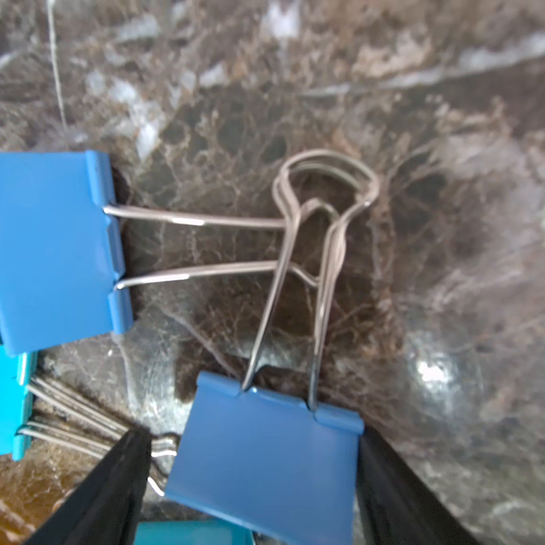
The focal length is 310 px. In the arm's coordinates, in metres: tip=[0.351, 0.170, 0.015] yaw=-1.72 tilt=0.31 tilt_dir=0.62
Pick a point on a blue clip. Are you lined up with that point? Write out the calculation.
Blue clip: at (47, 235)
Where the gripper would land: (247, 447)
Gap right in the image ≈ -0.054 m
Gap up in the image ≈ 0.061 m
Image right, in the arm's axes = (cos(yaw), sin(yaw)) = (cos(-1.72), sin(-1.72)) = (-0.149, -0.989)
Image up, in the arm's axes = (-sin(yaw), cos(yaw)) = (0.989, -0.149)
Move = gap right * image right + gap up * image up = -0.054 * (-0.149, -0.989) + 0.061 * (0.989, -0.149) = (0.068, 0.044) m
Goal = tip + move = (0.351, 0.170) + (0.068, 0.044) = (0.419, 0.214) m
Distance to move = sqrt(0.068^2 + 0.044^2) = 0.081 m
Lined up (within 0.02 m)? 0.081 >= 0.02, so no
